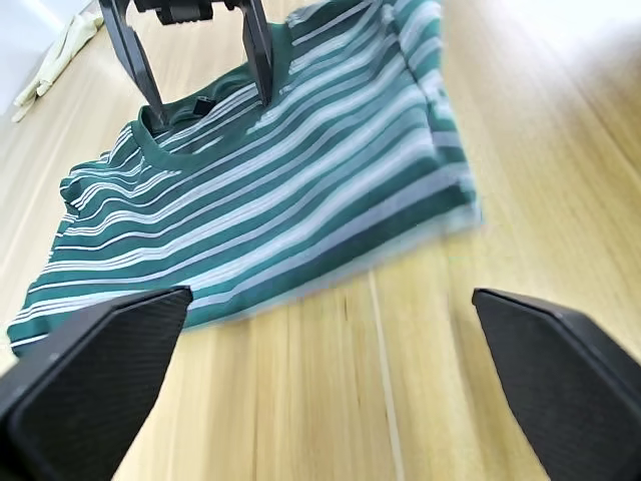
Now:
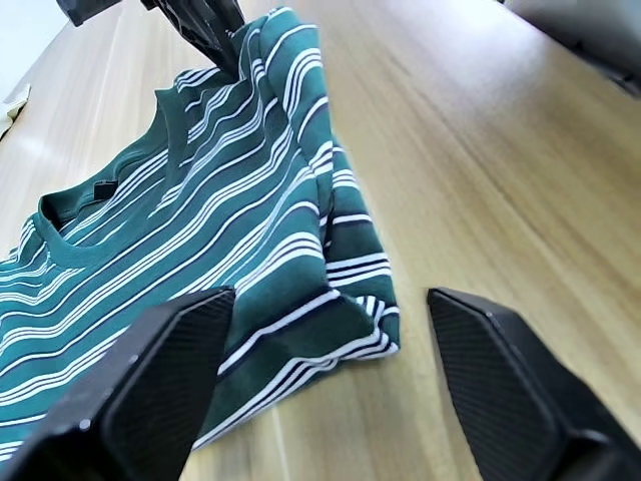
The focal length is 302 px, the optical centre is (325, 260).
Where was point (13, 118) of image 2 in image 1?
[97, 28]
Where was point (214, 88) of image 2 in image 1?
[331, 15]
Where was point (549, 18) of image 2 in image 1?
out of view
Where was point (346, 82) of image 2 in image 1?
[467, 25]
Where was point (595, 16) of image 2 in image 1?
out of view
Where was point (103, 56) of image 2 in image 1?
out of view
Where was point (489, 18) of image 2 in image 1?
out of view
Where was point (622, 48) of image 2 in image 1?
out of view
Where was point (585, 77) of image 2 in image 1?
out of view
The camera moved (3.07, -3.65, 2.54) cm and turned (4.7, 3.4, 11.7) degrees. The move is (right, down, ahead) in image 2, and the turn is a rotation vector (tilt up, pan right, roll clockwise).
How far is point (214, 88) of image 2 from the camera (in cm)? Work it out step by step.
In image 1: (331, 15)
Lens distortion: small
Corrected for the turn = (331, 15) rotated by (-4.7, -3.4, -11.7) degrees = (269, 58)
Shift in x = 269 - 214 = 55 px
Pixels from centre = 269 - 325 = -56 px
Depth = (focal length * move right - pixels from centre * move ahead) / shift = (302 * 3.07 - (-56) * 2.54) / 55 = (927.14 - (-142.24)) / 55 = 1069.38 / 55 = 19.4 cm
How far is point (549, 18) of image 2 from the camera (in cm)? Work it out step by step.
In image 1: out of view, so can't triangulate
Estimated depth ≈ 10.9 cm
